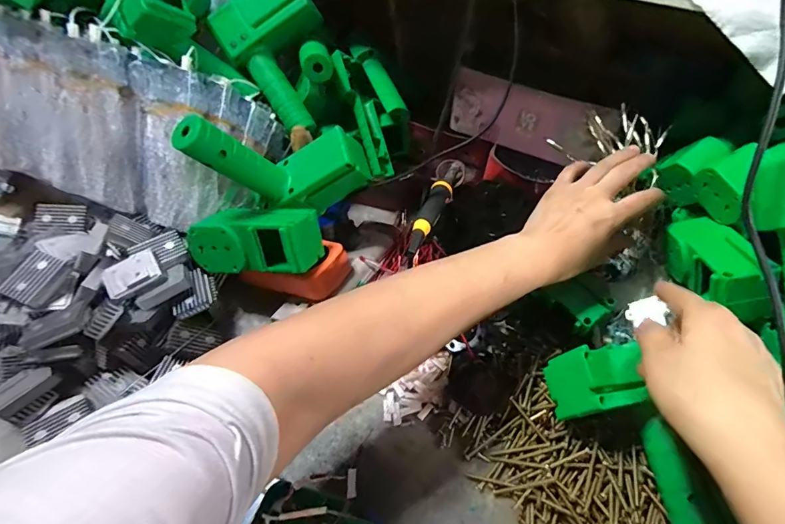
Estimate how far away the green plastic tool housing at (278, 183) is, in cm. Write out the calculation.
Endpoints: (174, 148), (368, 163)
Real span ≈ 19.3 cm
Apparent span = √((368 - 174)² + (163 - 148)²) = 195 px
Focal length ≈ 410 px
Depth = focal length × real span / apparent span = 410 × 19.3 / 195 = 40.6 cm
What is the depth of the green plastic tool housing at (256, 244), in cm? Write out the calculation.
Endpoints: (186, 239), (322, 239)
Real span ≈ 13.4 cm
Apparent span = 322 - 186 = 136 px
Depth = focal length × real span / apparent span = 410 × 13.4 / 136 = 40.4 cm
